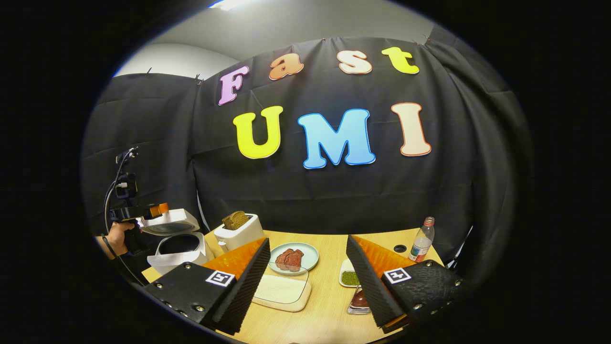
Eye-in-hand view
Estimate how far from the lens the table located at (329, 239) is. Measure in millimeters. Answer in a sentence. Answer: Looking through the camera, the table located at (329, 239) is about 608 mm away.
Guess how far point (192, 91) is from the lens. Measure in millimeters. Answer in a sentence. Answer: The camera is separated from point (192, 91) by 821 mm.
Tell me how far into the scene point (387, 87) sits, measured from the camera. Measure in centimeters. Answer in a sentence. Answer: Point (387, 87) is at a depth of 56.3 cm.
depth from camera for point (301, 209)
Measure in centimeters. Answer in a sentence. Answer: From where the picture was taken, point (301, 209) is about 74.8 cm away.
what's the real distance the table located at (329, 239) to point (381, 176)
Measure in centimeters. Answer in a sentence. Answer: The actual distance between the table located at (329, 239) and point (381, 176) is close to 38.7 cm.
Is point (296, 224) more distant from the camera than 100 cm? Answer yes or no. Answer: no
